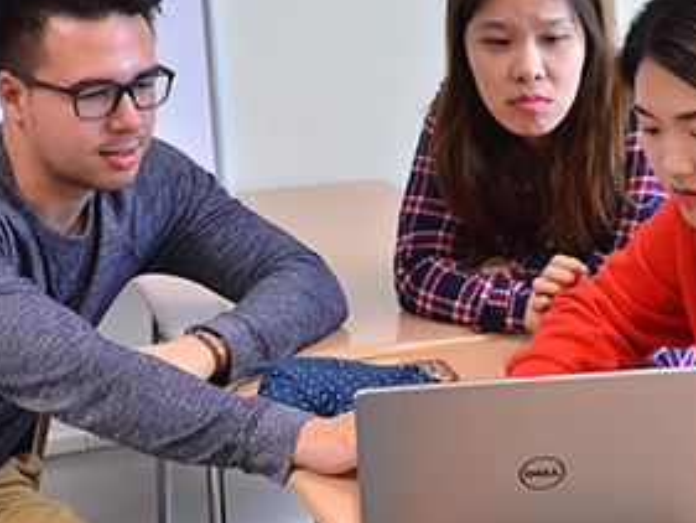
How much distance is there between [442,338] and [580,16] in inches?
19.5

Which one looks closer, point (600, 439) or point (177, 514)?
point (600, 439)

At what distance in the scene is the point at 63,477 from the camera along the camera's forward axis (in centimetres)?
231

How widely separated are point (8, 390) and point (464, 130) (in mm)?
734

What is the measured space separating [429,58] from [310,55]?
24 centimetres

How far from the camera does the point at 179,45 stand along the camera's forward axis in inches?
88.2

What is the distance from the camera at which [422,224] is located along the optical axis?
1751 mm

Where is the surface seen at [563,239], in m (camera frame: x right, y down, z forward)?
(0.31, -0.03, 1.72)

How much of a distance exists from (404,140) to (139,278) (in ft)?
2.05

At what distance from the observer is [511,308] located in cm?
156

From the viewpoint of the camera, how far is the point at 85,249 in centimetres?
165

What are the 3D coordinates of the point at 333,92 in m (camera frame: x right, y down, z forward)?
(-0.03, -0.33, 2.36)

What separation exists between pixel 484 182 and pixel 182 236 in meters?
0.44

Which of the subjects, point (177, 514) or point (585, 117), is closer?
point (585, 117)

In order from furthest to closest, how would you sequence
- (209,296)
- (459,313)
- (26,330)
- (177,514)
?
(177,514) → (209,296) → (459,313) → (26,330)

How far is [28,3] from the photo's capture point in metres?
1.50

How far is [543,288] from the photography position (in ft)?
5.10

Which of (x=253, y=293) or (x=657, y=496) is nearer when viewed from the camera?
(x=657, y=496)

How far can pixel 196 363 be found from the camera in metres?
1.45

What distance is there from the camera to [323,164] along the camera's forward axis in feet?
7.87

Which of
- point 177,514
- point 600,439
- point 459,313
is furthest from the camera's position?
point 177,514

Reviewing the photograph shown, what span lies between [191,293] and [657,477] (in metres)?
1.12

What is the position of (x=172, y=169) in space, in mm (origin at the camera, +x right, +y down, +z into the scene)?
(-252, -133, 1780)
